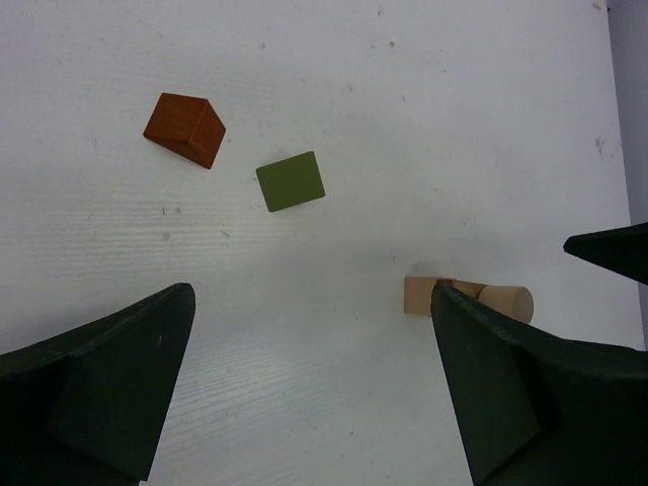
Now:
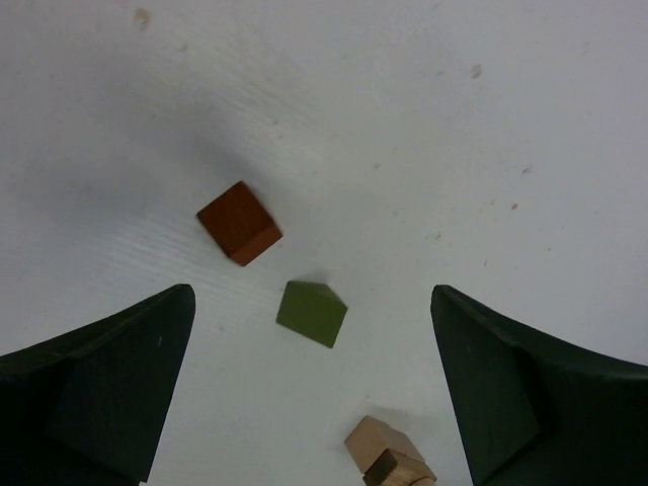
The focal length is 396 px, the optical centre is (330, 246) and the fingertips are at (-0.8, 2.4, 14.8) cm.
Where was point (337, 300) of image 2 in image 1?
[301, 153]
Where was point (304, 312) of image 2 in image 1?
[285, 184]
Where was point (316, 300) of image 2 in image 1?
[286, 164]
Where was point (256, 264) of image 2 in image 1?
[219, 163]
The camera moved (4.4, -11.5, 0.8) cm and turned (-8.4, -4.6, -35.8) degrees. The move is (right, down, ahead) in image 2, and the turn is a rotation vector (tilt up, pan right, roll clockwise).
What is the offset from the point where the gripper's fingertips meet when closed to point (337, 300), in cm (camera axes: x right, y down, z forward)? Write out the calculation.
Match in image 1: (301, 153)
Lens distortion: small
With the camera's turn undone = (301, 153) rotated by (8.4, 4.6, 35.8) degrees = (411, 103)
Parallax in y = 103 - 300 = -197 px
Pixels from centre = 103 - 246 = -143 px
Depth = (focal length * move down - pixels from centre * move ahead) / parallax = (396 * (-11.5) - (-143) * 0.8) / (-197) = (-4554 - (-114.4)) / (-197) = -4439.6 / (-197) = 22.5 cm
Right of the camera = (x - centre x) * depth / focal length = (337 - 330) * 22.5 / 396 = 0.4 cm
Down from the camera = (y - centre y) * depth / focal length = (300 - 246) * 22.5 / 396 = 3.1 cm
From the fingertips = (right, down, depth) - fingertips = (0.4, 3.1, 22.5) - (-0.8, 2.4, 14.8) = (1.2, 0.7, 7.7) cm
Would closing now pinch that exact spot? no
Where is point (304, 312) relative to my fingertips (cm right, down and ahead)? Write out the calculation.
Match in image 1: (285, 184)
Lens distortion: small
With the camera's turn undone = (285, 184) rotated by (8.4, 4.6, 35.8) degrees = (378, 121)
Parallax in y = 121 - 312 = -191 px
Pixels from centre = 121 - 246 = -125 px
Depth = (focal length * move down - pixels from centre * move ahead) / parallax = (396 * (-11.5) - (-125) * 0.8) / (-191) = (-4554 - (-100)) / (-191) = -4454 / (-191) = 23.3 cm
Right of the camera = (x - centre x) * depth / focal length = (304 - 330) * 23.3 / 396 = -1.5 cm
Down from the camera = (y - centre y) * depth / focal length = (312 - 246) * 23.3 / 396 = 3.9 cm
From the fingertips = (right, down, depth) - fingertips = (-1.5, 3.9, 23.3) - (-0.8, 2.4, 14.8) = (-0.7, 1.5, 8.5) cm
Would closing now pinch that exact spot? no
